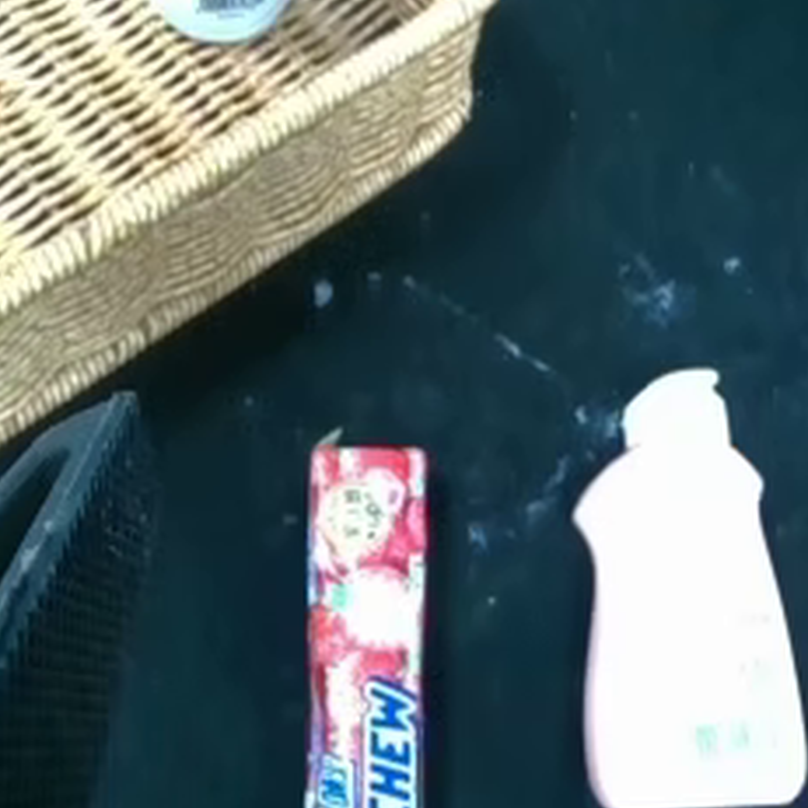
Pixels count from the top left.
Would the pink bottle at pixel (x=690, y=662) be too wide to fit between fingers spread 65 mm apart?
no
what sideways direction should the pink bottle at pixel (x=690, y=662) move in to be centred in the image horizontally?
left
